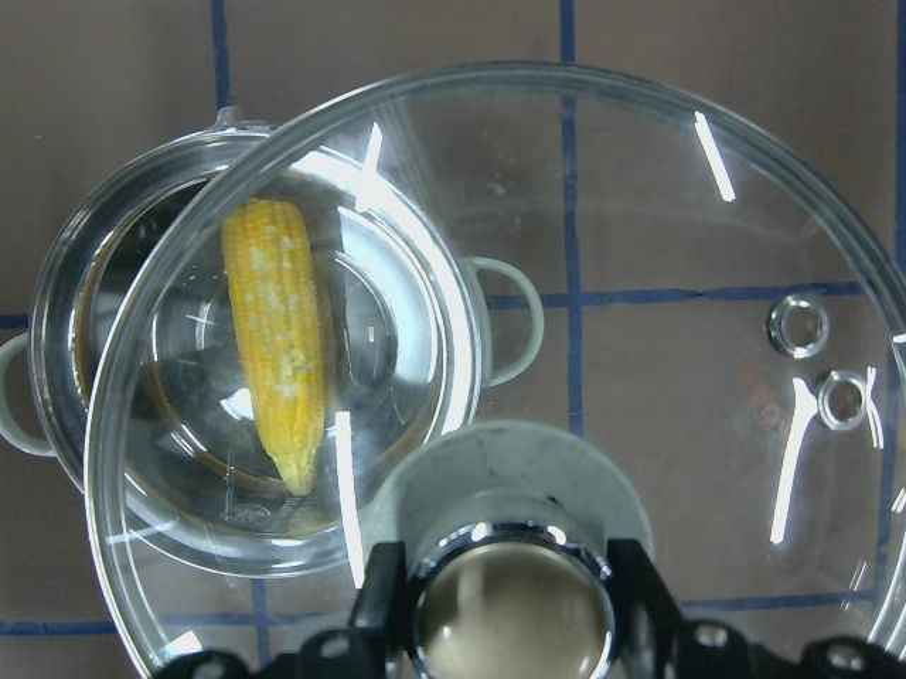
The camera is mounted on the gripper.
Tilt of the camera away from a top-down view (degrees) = 6°
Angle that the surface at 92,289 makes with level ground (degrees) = 58°
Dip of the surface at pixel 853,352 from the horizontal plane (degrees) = 0°
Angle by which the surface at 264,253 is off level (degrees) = 19°
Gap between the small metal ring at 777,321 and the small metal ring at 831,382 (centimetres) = 1.9 cm
